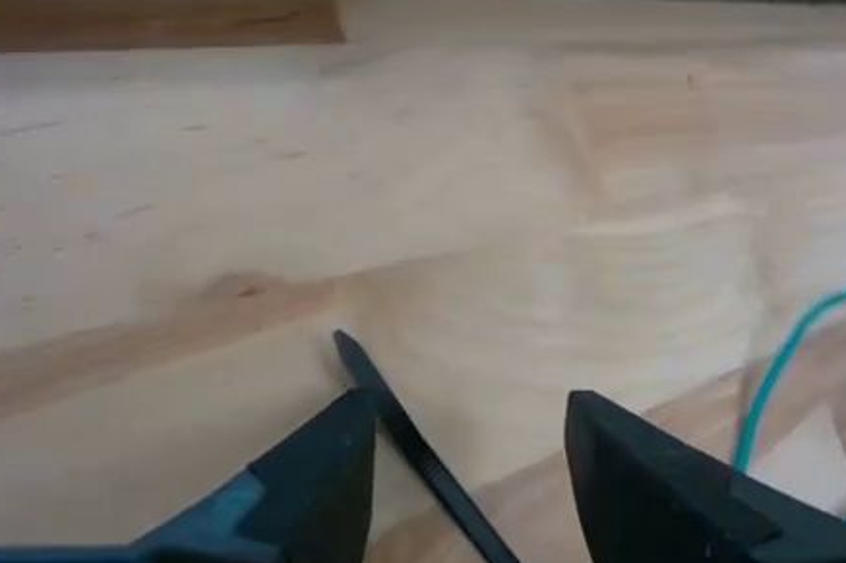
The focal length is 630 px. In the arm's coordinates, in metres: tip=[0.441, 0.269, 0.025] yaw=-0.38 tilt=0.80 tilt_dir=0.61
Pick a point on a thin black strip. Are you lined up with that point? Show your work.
Thin black strip: pixel (438, 476)
Spot straight below the gripper: (440, 422)
Error right in the image ≈ -0.001 m
Error up in the image ≈ -0.010 m
Image right, in the arm's axes = (cos(yaw), sin(yaw)) = (cos(-0.38), sin(-0.38)) = (0.929, -0.371)
Image up, in the arm's axes = (-sin(yaw), cos(yaw)) = (0.371, 0.929)
Move = error right × image right + error up × image up = -0.001 × (0.929, -0.371) + (-0.010) × (0.371, 0.929) = (-0.005, -0.009) m
Target = tip + move = (0.441, 0.269) + (-0.005, -0.009) = (0.436, 0.260) m
Length of the move = √((-0.005)² + (-0.009)²) = 0.010 m
Lined up (within 0.02 m)? 0.010 < 0.02, so yes
